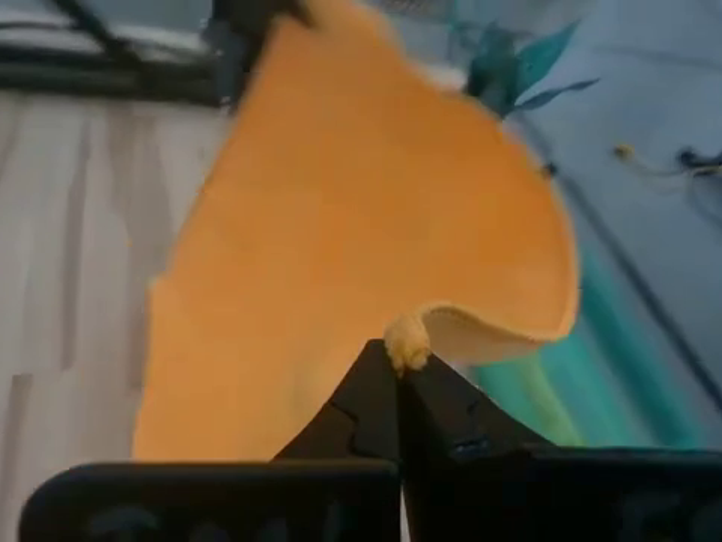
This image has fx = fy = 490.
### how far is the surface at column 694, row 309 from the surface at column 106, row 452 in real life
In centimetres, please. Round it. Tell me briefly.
Around 243cm.

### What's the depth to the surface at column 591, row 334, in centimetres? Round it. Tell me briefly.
Somewhere near 61cm.

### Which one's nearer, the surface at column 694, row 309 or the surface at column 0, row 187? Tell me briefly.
The surface at column 0, row 187, it seems.

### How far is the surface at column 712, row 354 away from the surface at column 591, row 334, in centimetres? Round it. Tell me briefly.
Best guess: 183cm.

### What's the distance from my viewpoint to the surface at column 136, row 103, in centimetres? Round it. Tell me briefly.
About 62cm from the camera.

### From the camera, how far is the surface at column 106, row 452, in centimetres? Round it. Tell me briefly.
Depth: 37cm.

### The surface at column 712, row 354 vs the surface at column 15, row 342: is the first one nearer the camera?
No

